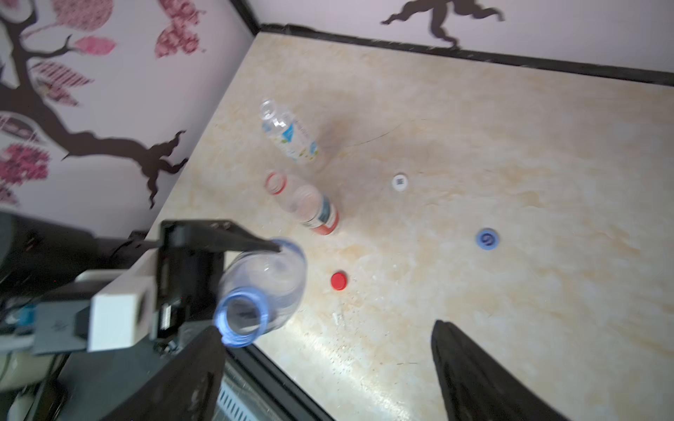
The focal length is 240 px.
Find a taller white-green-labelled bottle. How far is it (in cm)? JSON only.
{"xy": [282, 126], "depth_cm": 39.6}
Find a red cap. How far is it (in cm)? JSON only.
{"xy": [338, 279], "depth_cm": 46.2}
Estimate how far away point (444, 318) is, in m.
0.393
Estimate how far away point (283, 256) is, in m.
0.218
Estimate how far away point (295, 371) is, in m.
0.452
